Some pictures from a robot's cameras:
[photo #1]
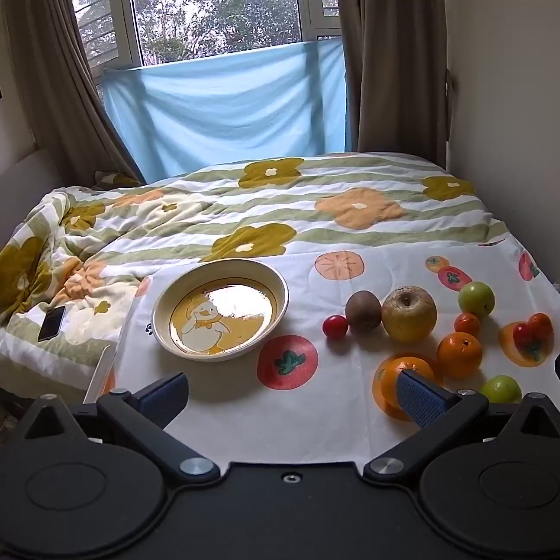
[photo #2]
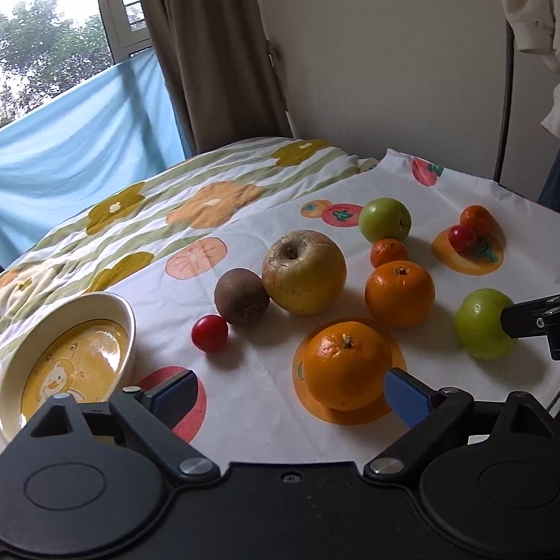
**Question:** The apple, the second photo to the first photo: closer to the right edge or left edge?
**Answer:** right edge

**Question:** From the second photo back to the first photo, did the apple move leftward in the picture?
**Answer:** no

